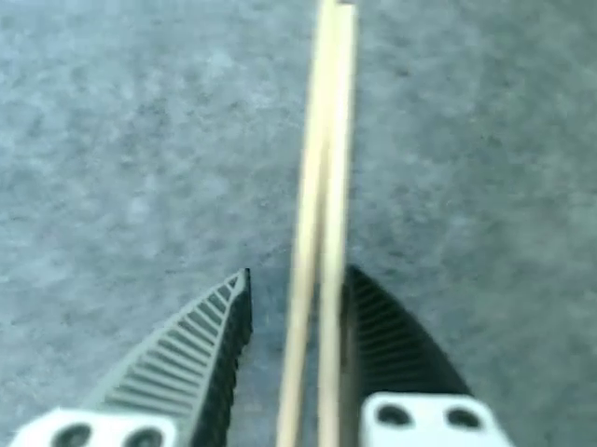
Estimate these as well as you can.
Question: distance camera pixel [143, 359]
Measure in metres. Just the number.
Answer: 0.091

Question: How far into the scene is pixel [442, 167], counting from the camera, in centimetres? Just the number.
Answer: 12.4

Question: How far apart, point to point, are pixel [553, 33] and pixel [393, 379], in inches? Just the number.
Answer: 4.0

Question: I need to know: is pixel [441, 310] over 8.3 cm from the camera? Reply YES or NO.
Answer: YES

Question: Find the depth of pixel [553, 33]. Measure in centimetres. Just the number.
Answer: 11.5

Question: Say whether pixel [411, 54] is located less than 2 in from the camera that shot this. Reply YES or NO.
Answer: NO

